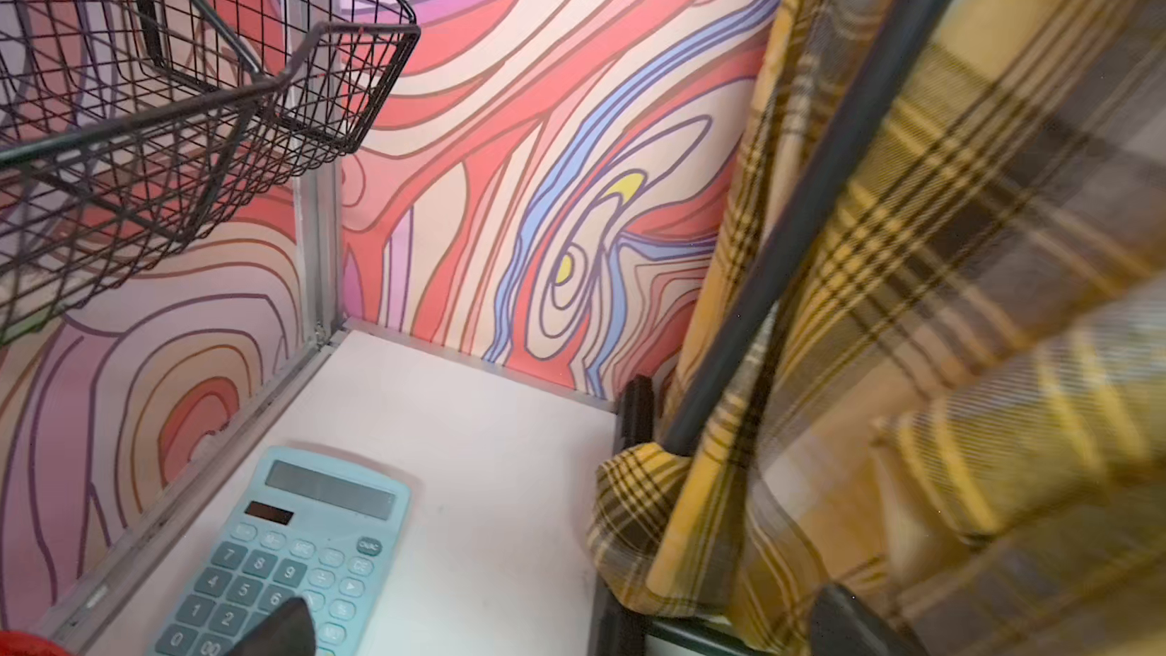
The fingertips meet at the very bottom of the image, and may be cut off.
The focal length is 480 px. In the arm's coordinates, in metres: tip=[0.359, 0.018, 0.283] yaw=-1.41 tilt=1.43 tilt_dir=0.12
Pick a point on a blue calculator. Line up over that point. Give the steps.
Blue calculator: pixel (300, 548)
Spot straight below the gripper: below the image
Gap right in the image ≈ -0.107 m
Gap up in the image ≈ 0.154 m
Image right, in the arm's axes = (cos(yaw), sin(yaw)) = (cos(-1.41), sin(-1.41)) = (0.160, -0.987)
Image up, in the arm's axes = (-sin(yaw), cos(yaw)) = (0.987, 0.160)
Move = gap right * image right + gap up * image up = -0.107 * (0.160, -0.987) + 0.154 * (0.987, 0.160) = (0.135, 0.130) m
Target = tip + move = (0.359, 0.018) + (0.135, 0.130) = (0.494, 0.148) m
Distance to move = sqrt(0.135^2 + 0.130^2) = 0.187 m
Already lined up (within 0.02 m)? 0.187 >= 0.02, so no
